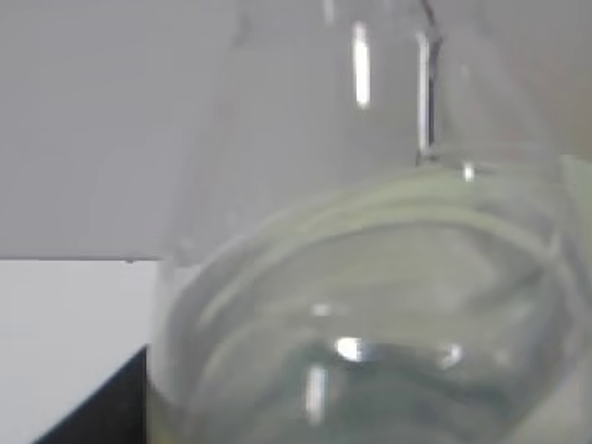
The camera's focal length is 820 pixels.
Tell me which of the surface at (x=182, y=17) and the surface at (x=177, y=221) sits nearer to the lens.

The surface at (x=182, y=17)

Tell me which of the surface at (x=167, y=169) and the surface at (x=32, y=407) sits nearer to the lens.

The surface at (x=32, y=407)

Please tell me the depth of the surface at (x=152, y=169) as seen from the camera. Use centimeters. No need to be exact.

37 cm

